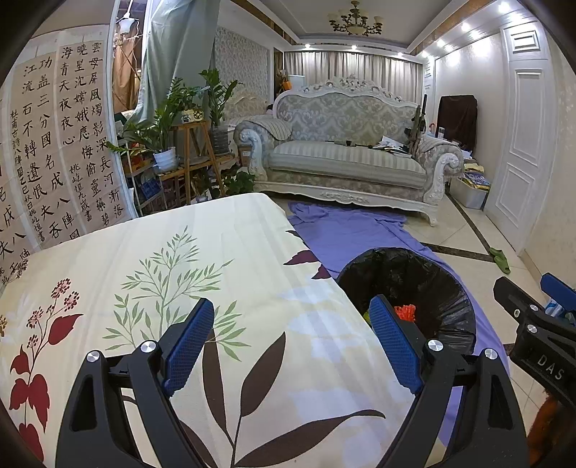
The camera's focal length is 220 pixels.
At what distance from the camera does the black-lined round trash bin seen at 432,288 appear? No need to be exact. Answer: 38 cm
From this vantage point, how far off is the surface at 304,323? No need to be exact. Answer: 22 cm
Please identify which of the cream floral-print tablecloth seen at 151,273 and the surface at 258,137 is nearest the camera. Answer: The cream floral-print tablecloth seen at 151,273
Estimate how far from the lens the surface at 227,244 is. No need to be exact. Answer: 33 cm
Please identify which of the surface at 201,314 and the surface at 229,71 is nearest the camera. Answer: The surface at 201,314
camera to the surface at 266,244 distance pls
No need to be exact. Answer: 33 cm
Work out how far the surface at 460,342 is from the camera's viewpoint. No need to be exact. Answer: 24 cm
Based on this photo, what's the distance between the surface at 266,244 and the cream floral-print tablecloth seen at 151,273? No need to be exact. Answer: 18 cm
